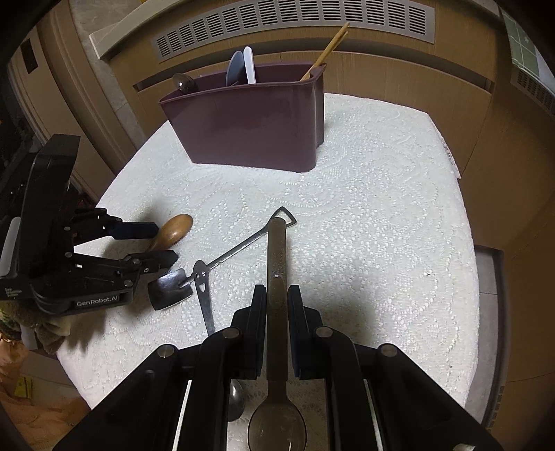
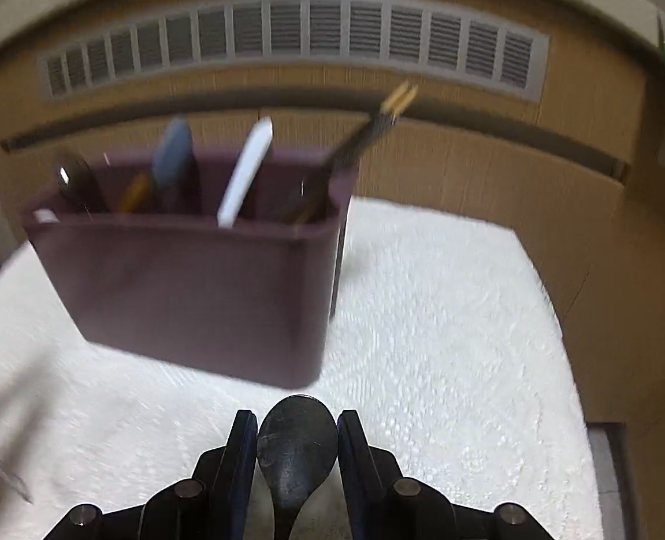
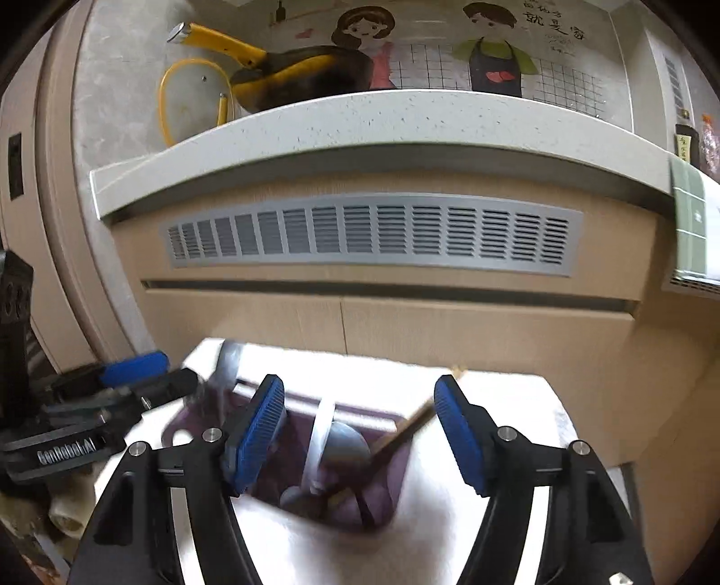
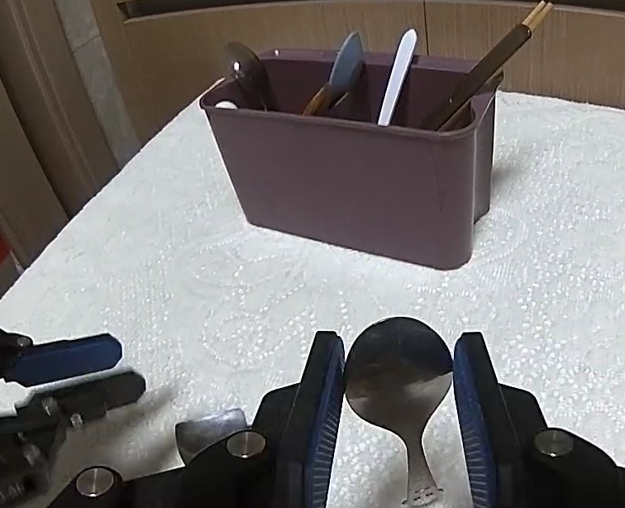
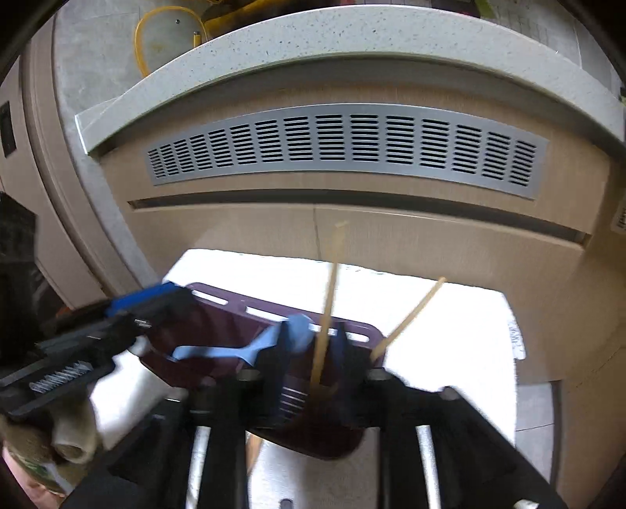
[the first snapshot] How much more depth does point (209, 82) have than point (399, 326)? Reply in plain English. Along the optical axis, point (209, 82) is offset behind point (399, 326) by 9.5 centimetres.
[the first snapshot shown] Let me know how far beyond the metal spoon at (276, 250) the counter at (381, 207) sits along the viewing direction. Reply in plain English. The range offset of the counter at (381, 207) beyond the metal spoon at (276, 250) is 4.9 centimetres.
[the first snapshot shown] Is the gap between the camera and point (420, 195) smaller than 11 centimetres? no
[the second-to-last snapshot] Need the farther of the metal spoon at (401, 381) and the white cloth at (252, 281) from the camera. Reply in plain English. Of the metal spoon at (401, 381) and the white cloth at (252, 281), the more remote from the camera is the white cloth.
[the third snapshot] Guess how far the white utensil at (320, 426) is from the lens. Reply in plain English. The photo places the white utensil at (320, 426) at a depth of 18.5 centimetres.
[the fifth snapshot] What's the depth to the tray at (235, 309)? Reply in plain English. As far as I can tell, the tray at (235, 309) is 18.6 centimetres from the camera.
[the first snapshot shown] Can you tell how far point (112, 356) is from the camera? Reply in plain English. Seen from the camera, point (112, 356) lies at a depth of 14.3 centimetres.
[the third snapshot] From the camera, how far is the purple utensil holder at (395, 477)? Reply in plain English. The range from the camera to the purple utensil holder at (395, 477) is 14.5 centimetres.
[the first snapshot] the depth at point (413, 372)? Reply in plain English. The camera sees point (413, 372) at a depth of 5.0 centimetres.
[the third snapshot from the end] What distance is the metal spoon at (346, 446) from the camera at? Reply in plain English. As far as I can tell, the metal spoon at (346, 446) is 17.3 centimetres from the camera.
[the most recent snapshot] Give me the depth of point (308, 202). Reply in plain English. The camera's distance to point (308, 202) comes out to 31.6 centimetres.
